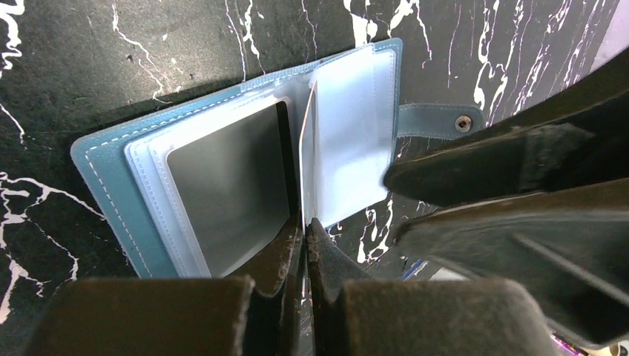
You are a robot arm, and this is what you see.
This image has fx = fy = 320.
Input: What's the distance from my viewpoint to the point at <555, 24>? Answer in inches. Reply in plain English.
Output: The point at <555, 24> sits about 12.7in away.
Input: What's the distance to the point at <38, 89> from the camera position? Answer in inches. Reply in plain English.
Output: Looks like 3.4in.
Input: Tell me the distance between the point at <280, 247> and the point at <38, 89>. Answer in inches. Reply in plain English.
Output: I get 3.2in.
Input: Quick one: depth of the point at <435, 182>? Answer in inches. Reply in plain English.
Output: I'd say 5.3in.
